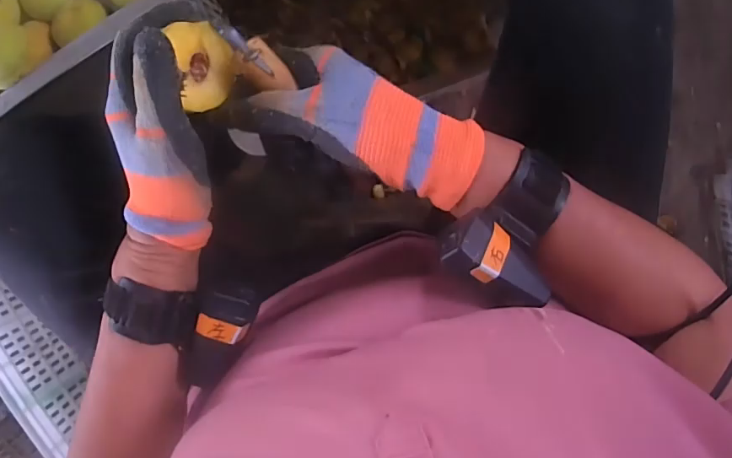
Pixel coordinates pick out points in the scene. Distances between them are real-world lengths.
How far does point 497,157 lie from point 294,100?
0.117m

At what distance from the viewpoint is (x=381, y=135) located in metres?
0.275

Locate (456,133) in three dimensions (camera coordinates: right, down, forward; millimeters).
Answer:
(51, -52, 282)

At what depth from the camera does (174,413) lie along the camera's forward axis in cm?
33.0

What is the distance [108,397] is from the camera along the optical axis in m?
0.304

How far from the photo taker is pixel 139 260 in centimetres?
29.0

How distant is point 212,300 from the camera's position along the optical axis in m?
0.309

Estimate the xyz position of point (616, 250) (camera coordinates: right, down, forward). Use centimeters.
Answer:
(15.1, 1.0, 28.4)

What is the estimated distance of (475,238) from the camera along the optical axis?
0.884 ft

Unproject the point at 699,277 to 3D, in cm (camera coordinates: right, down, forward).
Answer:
(22.1, 2.5, 28.6)

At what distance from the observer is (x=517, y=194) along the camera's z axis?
0.937 feet

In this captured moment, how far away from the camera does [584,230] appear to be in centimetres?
28.8

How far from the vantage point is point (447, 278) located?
0.319m

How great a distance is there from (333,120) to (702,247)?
3.018 ft

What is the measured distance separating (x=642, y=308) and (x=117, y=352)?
0.336m
